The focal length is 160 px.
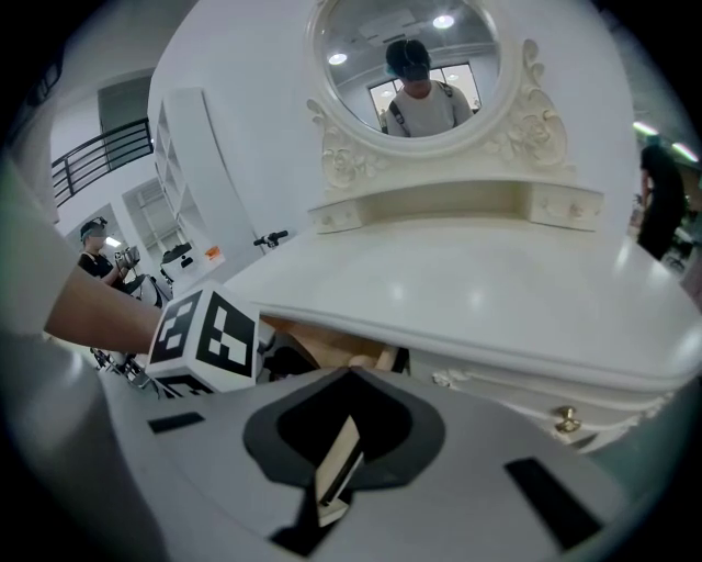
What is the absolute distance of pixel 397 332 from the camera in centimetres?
13.8

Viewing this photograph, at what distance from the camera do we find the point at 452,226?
0.938ft

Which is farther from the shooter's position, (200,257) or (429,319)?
(200,257)

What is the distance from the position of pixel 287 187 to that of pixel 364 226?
44.1 cm

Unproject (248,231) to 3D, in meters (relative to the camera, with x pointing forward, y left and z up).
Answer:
(0.917, 0.658, 0.334)

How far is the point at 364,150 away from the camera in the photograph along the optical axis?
15.07 inches

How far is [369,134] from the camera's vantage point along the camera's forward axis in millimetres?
345

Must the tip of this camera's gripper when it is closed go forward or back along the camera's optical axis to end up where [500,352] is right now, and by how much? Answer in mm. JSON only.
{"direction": "back", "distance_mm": 19}

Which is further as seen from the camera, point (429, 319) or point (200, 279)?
point (200, 279)

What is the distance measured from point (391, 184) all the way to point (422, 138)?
0.14 m

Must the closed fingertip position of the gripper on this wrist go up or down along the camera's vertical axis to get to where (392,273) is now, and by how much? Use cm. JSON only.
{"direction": "up", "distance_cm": 6.6}

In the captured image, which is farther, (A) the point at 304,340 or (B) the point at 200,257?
(B) the point at 200,257

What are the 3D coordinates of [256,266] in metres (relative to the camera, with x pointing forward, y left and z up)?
(0.441, 0.282, 0.052)

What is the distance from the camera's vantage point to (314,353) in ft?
1.00

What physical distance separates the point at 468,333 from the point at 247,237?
45.38 inches

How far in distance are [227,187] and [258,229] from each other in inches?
12.79

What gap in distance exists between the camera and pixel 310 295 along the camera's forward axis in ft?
0.73

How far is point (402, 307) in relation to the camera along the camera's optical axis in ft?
0.51

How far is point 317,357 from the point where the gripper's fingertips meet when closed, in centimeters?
21.9

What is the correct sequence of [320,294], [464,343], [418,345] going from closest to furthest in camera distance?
[464,343], [418,345], [320,294]

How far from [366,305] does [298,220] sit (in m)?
0.67

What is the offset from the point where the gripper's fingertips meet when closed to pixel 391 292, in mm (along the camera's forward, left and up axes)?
(74, -49, 44)

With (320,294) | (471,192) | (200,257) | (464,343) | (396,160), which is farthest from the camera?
(200,257)

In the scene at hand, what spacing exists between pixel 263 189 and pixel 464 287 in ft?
2.97

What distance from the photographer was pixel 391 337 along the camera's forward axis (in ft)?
0.46

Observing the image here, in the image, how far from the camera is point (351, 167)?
1.397 ft

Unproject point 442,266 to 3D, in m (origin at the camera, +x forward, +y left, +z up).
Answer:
(0.193, -0.112, 0.022)
